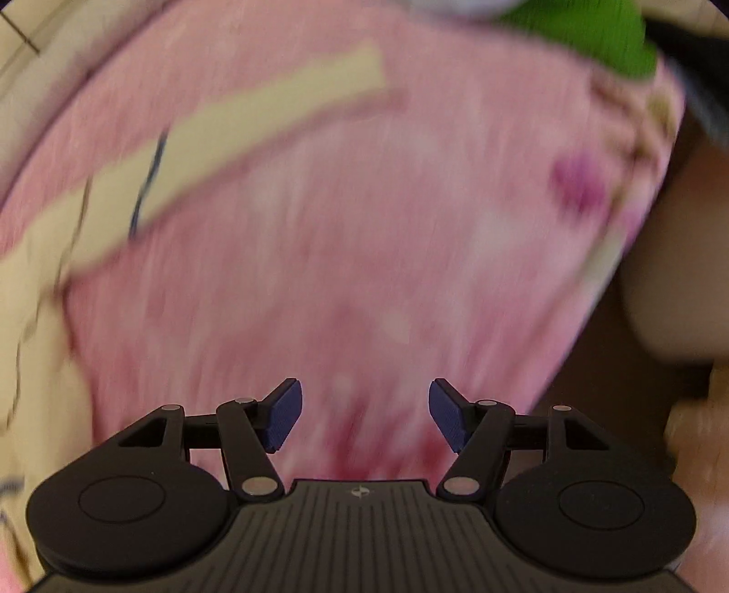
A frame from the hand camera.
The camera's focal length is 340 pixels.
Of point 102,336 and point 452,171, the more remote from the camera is point 102,336.
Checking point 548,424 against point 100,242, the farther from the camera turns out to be point 100,242.
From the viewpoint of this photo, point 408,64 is 9 in away.
